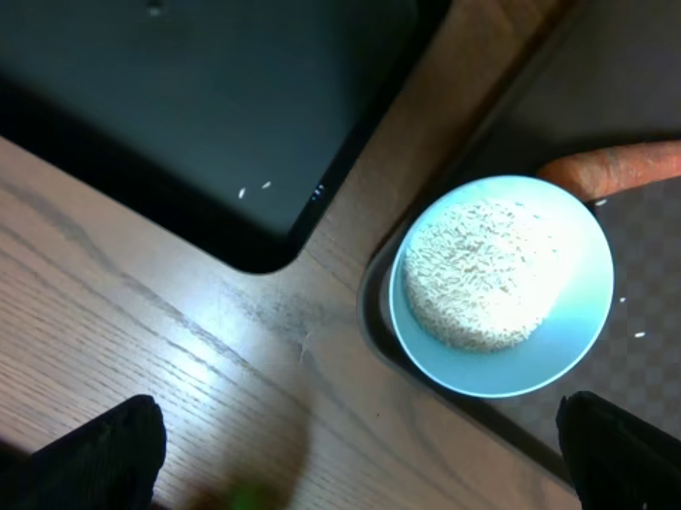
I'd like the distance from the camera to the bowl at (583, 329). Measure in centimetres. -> 24.9 centimetres
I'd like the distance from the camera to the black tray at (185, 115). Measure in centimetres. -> 26.3 centimetres
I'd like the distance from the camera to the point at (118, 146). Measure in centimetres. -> 26.6 centimetres
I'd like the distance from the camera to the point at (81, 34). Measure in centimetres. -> 25.4 centimetres
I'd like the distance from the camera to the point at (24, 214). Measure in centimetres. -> 27.2 centimetres
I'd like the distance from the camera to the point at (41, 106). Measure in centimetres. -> 26.2 centimetres
